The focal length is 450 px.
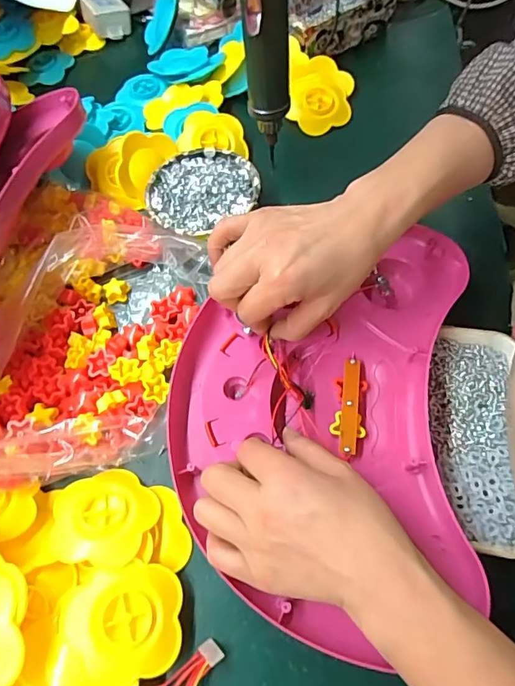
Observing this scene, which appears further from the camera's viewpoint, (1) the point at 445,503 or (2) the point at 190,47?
(2) the point at 190,47

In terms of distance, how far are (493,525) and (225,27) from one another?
0.688 m

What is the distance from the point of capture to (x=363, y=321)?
398mm

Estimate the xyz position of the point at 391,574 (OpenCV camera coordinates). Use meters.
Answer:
(0.073, 0.128, 0.248)

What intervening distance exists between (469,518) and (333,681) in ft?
0.480

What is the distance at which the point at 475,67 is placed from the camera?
34.6 centimetres

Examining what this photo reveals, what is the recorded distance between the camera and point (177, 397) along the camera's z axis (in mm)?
355

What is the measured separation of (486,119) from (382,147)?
231 millimetres

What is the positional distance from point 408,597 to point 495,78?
0.345m

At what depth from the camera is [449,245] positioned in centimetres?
40.9

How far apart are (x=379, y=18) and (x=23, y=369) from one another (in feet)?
2.039

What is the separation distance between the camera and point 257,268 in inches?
12.49

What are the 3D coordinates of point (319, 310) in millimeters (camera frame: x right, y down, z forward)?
(46, -23, 340)

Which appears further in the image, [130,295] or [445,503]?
[130,295]

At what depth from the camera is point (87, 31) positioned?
0.666 m

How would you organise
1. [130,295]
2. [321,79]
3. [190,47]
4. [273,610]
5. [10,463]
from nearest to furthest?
[273,610] → [10,463] → [130,295] → [321,79] → [190,47]

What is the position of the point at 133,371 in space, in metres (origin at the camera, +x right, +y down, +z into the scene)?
(-0.111, 0.026, 0.392)

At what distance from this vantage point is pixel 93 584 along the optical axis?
0.303 metres

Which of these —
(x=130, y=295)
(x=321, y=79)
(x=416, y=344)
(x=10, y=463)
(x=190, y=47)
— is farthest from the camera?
(x=190, y=47)

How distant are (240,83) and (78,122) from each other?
236mm

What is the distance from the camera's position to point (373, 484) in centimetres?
33.1

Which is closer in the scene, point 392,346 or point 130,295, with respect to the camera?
point 392,346

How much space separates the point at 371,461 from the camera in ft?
1.113
